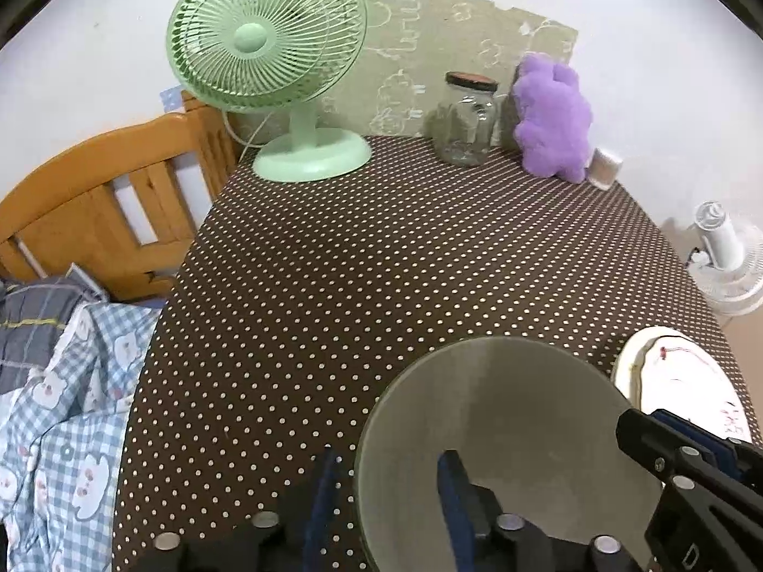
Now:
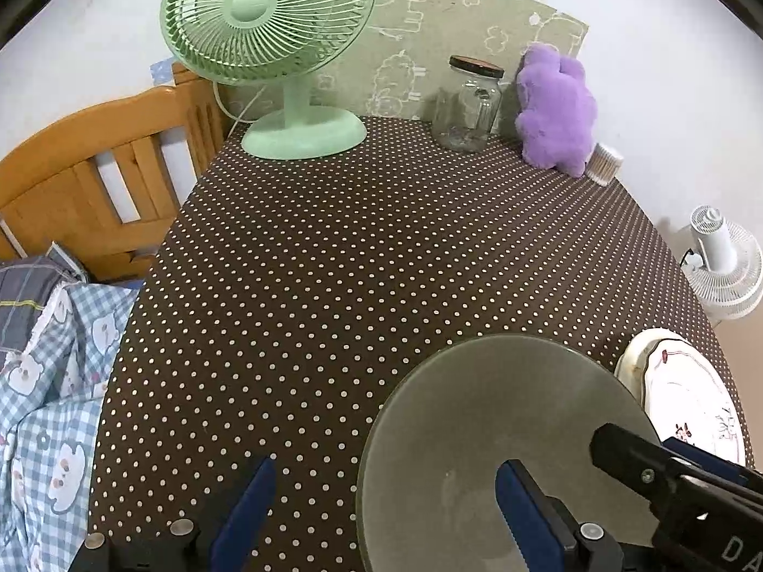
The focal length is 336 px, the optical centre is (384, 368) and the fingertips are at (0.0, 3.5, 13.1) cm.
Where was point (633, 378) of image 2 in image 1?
[630, 376]
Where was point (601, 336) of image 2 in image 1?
[601, 337]
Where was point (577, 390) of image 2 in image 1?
[564, 387]
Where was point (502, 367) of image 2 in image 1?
[489, 367]
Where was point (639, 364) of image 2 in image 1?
[637, 362]
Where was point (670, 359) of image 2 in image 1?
[669, 355]
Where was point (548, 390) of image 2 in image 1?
[534, 384]
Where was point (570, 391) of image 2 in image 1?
[557, 388]
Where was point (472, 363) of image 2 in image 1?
[459, 364]
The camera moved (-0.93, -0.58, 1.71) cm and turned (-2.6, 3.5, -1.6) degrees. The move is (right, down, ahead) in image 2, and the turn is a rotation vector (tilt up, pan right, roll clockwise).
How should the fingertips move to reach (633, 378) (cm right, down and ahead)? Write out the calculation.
Same point in image 1: (630, 376)
Lens distortion: too large to triangulate
Estimated depth: about 19.0 cm
Right of the camera: about 17.7 cm
Down from the camera: about 0.7 cm
Offset = (right, down, depth) - fingertips = (17.7, 0.7, 19.0) - (0.0, 3.5, 13.1) = (17.7, -2.8, 5.9) cm
Would the fingertips close on that exact spot? no
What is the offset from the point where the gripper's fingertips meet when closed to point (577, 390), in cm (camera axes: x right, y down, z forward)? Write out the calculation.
Same point in image 1: (564, 387)
Lens distortion: too large to triangulate
Estimated depth: about 12.3 cm
Right of the camera: about 8.1 cm
Down from the camera: about 0.9 cm
Offset = (right, down, depth) - fingertips = (8.1, 0.9, 12.3) - (0.0, 3.5, 13.1) = (8.1, -2.6, -0.8) cm
Would the fingertips close on that exact spot? no
